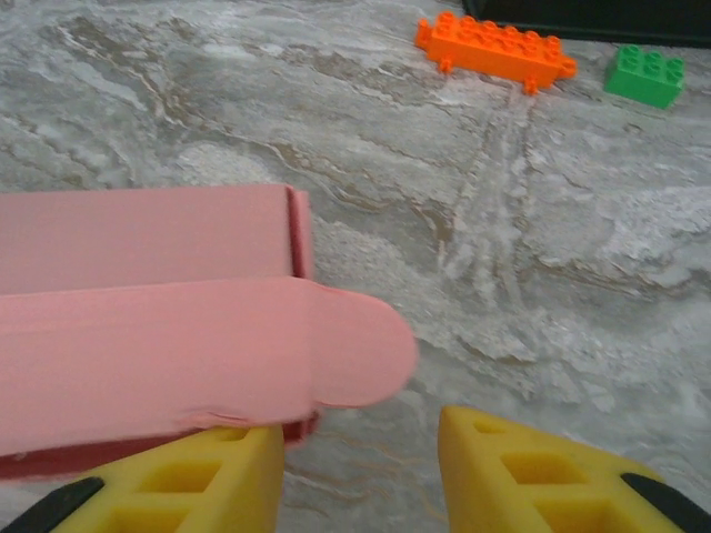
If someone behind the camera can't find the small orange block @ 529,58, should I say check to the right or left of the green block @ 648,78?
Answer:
left
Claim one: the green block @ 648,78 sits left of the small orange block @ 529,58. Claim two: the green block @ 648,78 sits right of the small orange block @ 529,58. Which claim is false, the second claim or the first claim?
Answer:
the first claim
